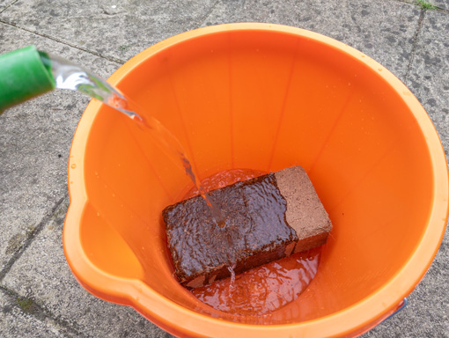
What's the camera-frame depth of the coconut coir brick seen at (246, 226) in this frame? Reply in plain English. 601 mm, roughly.
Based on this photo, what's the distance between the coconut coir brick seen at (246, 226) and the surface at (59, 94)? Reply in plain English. I get 398 mm.
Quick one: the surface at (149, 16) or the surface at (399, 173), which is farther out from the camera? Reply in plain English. The surface at (149, 16) sits farther back.
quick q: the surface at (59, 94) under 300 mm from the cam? no
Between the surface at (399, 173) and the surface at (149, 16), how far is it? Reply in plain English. Around 565 mm, point to point.
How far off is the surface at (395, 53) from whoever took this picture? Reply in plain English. The surface at (395, 53) sits about 825 mm away.
